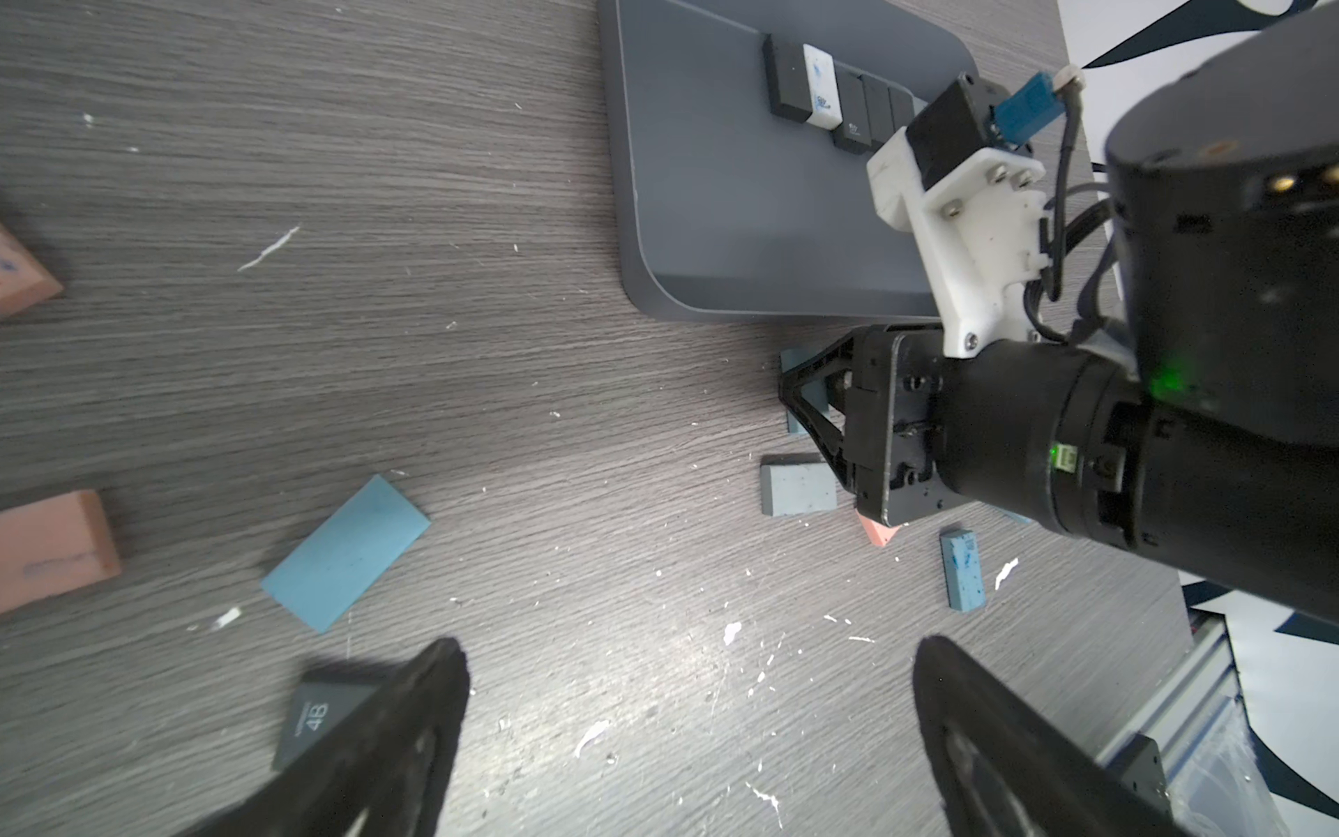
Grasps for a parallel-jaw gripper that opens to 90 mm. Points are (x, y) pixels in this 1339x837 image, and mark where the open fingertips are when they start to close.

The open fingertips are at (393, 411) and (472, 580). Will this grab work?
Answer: No

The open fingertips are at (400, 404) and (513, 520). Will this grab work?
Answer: No

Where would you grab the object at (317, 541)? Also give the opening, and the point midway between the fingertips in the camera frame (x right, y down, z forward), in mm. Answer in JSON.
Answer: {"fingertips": [[296, 502], [408, 594]], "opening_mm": 47, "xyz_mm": [-116, 49, 165]}

